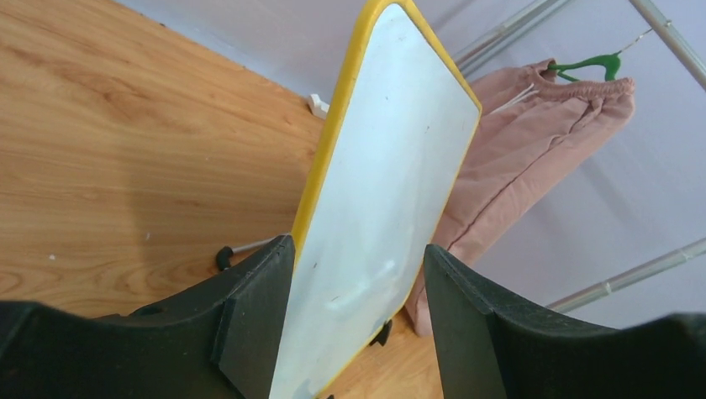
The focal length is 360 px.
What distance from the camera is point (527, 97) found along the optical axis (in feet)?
2.097

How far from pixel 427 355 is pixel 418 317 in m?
0.068

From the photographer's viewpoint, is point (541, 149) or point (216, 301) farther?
point (541, 149)

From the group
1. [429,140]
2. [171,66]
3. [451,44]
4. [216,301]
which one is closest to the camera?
[216,301]

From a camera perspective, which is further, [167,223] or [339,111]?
[167,223]

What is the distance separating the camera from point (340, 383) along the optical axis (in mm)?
358

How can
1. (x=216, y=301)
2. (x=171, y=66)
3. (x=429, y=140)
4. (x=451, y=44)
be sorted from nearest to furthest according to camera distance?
1. (x=216, y=301)
2. (x=429, y=140)
3. (x=171, y=66)
4. (x=451, y=44)

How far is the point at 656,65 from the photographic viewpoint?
711mm

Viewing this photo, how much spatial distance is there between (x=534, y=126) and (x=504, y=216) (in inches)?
6.25

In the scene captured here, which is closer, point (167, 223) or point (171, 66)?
point (167, 223)

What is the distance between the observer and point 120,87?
34.1 cm

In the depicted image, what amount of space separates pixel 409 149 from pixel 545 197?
678mm

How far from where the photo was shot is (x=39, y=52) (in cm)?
29.3

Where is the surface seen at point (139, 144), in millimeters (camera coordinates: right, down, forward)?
(-188, -48, 322)

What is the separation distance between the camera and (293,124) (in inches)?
23.36

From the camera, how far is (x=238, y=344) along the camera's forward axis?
8.3 cm

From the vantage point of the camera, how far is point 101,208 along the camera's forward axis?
0.263 m

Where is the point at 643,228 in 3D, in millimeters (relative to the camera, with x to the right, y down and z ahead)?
(585, 58, 711)

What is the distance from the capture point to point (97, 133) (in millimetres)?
294

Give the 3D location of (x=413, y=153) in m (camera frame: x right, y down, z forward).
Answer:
(0.043, -0.033, 0.258)

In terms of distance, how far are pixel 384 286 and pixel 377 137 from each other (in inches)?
7.72

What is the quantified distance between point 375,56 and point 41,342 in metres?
0.147

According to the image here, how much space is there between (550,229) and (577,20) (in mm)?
465
